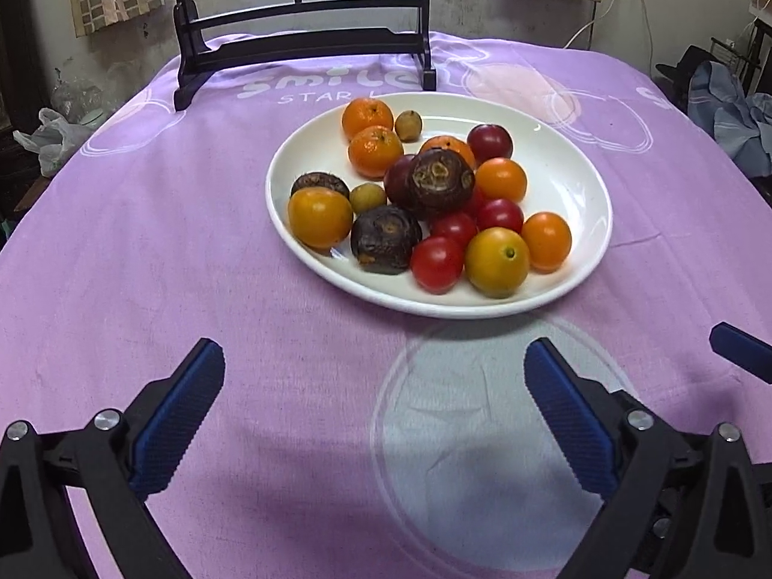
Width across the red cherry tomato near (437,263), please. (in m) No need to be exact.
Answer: roughly 0.03m
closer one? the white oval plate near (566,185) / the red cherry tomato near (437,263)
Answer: the red cherry tomato
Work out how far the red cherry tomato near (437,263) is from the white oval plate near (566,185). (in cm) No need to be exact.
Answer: roughly 16cm
